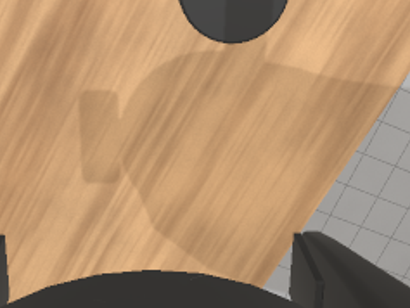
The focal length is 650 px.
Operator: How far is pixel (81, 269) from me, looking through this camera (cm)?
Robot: 32.6 cm.
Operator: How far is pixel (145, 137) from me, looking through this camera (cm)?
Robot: 30.4 cm.
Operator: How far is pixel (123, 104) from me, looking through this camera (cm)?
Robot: 29.7 cm.
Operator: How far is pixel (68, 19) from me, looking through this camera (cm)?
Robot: 28.1 cm.
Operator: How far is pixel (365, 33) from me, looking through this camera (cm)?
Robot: 29.6 cm.
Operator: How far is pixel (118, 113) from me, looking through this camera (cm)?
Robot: 29.9 cm.
